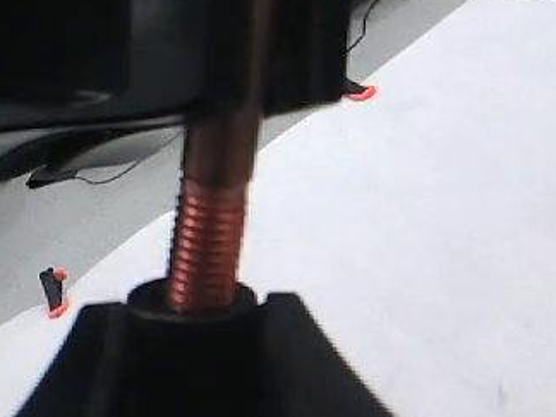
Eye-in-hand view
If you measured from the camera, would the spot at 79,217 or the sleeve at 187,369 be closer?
The sleeve at 187,369
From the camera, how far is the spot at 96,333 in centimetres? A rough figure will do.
Around 11 centimetres
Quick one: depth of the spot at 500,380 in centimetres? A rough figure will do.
Around 45 centimetres
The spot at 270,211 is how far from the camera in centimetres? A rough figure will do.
Around 63 centimetres
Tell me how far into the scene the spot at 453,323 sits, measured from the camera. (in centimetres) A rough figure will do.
Around 48 centimetres
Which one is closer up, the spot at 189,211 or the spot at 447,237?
The spot at 189,211
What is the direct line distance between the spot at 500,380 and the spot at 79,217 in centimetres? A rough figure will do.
Around 162 centimetres
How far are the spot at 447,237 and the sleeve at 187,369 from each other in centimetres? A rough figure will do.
Around 45 centimetres
